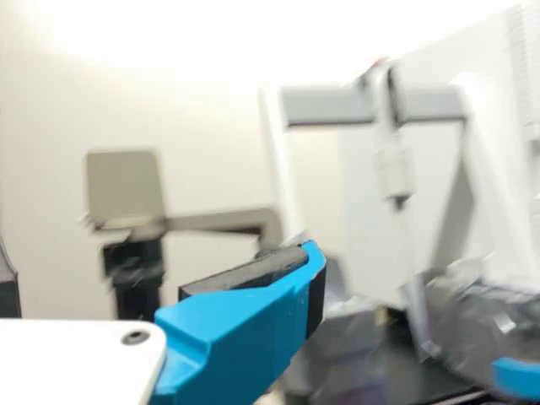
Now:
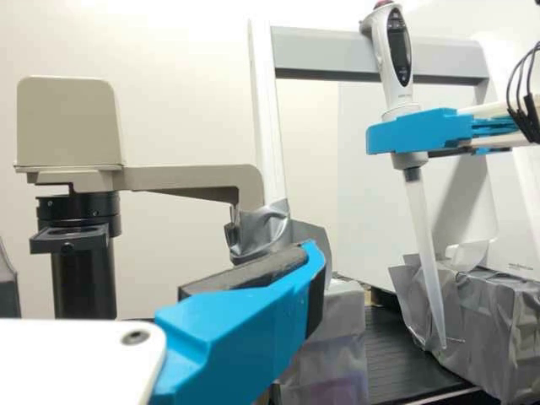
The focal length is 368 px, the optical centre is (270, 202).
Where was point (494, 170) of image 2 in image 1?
[482, 195]
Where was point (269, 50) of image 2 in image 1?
[280, 107]
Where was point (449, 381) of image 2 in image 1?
[462, 386]
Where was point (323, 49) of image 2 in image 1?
[325, 102]
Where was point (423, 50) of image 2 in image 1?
[413, 98]
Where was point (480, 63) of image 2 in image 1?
[461, 104]
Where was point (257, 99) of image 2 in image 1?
[273, 150]
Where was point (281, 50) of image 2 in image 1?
[290, 106]
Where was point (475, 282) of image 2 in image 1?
[472, 296]
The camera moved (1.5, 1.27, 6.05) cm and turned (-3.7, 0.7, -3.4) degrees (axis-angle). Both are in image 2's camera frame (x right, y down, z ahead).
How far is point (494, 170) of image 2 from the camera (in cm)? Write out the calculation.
Same point in image 1: (482, 195)
Lens distortion: small
With the camera's turn undone = (482, 195) rotated by (3.7, -0.7, 3.4) degrees = (477, 184)
Parallax in x = 477 − 494 = -17 px
Pixels from centre = 477 − 270 = 207 px
Depth = (focal length × move right − pixels from centre × move ahead) / parallax = (368 × 1.5 − 207 × 6.05) / (-17) = (552 − 1252.35) / (-17) = -700.35 / (-17) = 41.2 cm
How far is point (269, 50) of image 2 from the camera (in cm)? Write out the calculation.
Same point in image 1: (280, 107)
Lens distortion: small
With the camera's turn undone = (280, 107) rotated by (3.7, -0.7, 3.4) degrees = (282, 82)
Parallax in y = 82 − 50 = 32 px
Pixels from centre = 82 − 202 = -120 px
Depth = (focal length × move down − pixels from centre × move ahead) / parallax = (368 × 1.27 − (-120) × 6.05) / 32 = (467.36 − (-726)) / 32 = 1193.36 / 32 = 37.3 cm
